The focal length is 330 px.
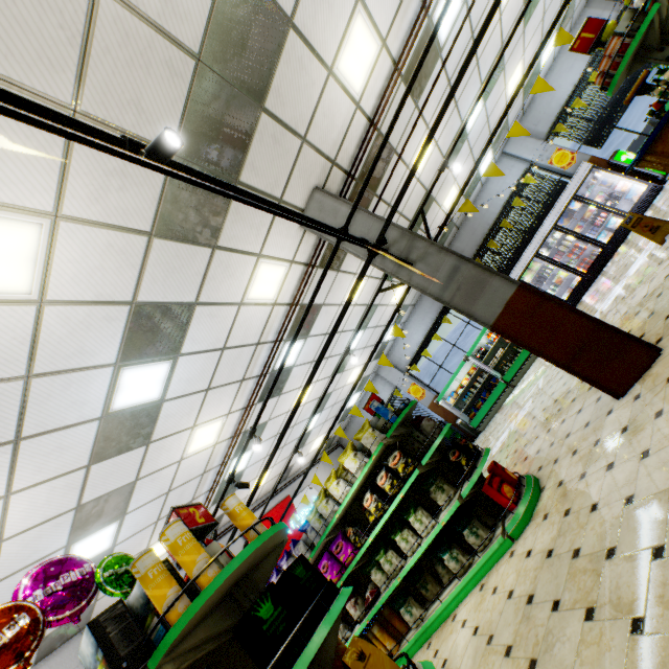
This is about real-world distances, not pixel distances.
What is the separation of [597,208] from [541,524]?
11414 mm

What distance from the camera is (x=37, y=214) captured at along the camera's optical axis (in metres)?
2.88

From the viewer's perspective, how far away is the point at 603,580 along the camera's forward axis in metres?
2.29

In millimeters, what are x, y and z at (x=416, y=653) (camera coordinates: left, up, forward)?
(-1146, -4460, 4672)

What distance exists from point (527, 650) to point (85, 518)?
6223 millimetres

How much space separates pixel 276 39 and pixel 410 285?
331cm

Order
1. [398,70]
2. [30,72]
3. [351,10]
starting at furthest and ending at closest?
1. [398,70]
2. [351,10]
3. [30,72]

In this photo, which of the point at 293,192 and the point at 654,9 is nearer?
the point at 654,9

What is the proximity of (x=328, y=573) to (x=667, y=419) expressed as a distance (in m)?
4.97

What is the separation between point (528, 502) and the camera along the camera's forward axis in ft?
13.4

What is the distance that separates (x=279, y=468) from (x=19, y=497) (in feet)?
28.0

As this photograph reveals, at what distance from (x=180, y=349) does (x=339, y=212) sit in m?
3.23

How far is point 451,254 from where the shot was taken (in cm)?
452

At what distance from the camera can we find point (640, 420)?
3.12 m

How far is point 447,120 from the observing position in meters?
7.91

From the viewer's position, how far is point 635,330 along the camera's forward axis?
15.4ft

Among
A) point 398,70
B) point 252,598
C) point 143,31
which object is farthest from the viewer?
point 398,70

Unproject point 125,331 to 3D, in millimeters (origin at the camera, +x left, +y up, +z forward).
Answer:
(2598, 33, 4168)

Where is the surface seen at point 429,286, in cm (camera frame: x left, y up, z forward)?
(-133, 67, 469)

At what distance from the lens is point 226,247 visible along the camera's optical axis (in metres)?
4.70

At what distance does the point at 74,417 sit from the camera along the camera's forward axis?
4.25 metres

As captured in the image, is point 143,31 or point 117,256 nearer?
point 143,31

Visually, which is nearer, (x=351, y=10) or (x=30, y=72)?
(x=30, y=72)
